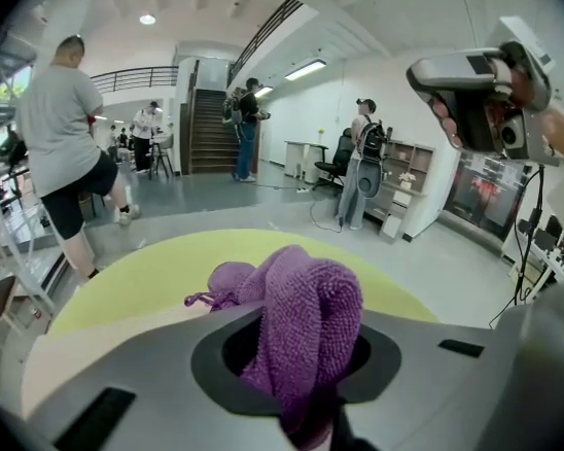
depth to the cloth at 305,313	0.066 meters
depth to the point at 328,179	2.759 meters
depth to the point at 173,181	2.160 meters
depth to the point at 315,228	1.927 meters
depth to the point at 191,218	1.357 meters
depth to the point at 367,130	1.412 meters
